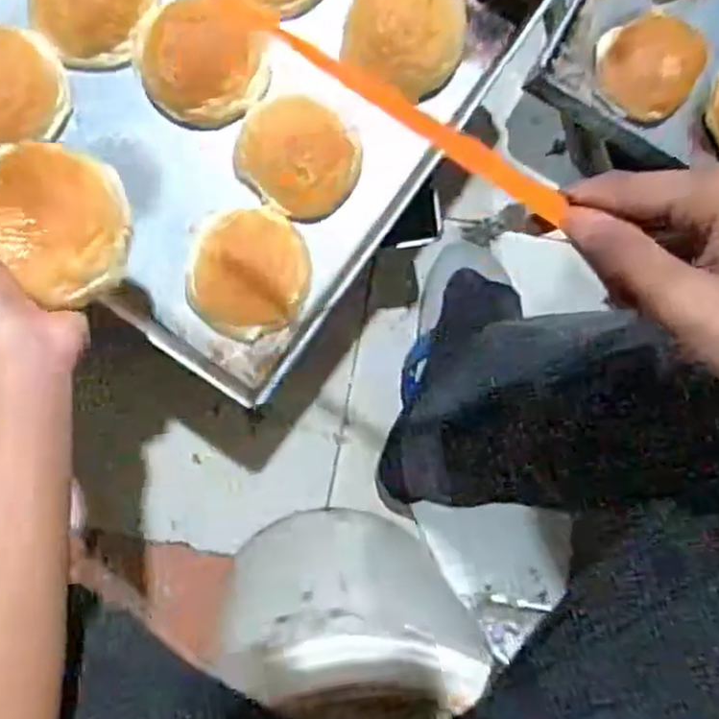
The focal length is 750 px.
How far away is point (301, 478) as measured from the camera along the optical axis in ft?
2.740

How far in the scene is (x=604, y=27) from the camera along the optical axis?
29.32 inches

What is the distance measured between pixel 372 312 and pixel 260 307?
203 millimetres

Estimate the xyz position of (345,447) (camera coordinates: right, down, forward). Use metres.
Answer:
(-0.018, 0.095, 0.835)

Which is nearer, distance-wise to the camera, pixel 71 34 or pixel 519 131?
pixel 71 34

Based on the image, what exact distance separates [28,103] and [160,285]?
19.6 cm

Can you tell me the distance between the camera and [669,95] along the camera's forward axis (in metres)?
0.734

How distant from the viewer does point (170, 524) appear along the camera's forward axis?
0.816 metres

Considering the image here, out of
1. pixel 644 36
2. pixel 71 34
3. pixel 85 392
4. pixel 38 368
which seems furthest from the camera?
pixel 85 392

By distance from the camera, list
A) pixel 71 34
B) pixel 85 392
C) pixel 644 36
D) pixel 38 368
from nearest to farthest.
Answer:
1. pixel 38 368
2. pixel 71 34
3. pixel 644 36
4. pixel 85 392

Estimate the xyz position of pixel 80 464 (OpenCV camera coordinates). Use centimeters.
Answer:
(-31.3, 11.6, 82.0)

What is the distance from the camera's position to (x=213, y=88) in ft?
1.993

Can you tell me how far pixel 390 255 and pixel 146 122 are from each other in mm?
291

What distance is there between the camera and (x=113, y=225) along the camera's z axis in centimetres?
42.6

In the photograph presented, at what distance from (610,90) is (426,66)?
0.220 m

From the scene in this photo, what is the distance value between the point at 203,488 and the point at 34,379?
1.471ft

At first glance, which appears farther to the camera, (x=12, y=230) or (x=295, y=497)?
(x=295, y=497)

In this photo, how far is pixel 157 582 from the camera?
0.819 meters

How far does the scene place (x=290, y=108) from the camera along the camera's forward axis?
59.6 cm

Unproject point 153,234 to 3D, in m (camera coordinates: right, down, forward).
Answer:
(-0.194, -0.117, 0.679)

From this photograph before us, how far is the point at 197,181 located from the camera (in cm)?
67.8

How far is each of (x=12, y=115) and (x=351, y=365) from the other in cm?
42.3

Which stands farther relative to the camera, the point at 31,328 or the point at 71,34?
the point at 71,34
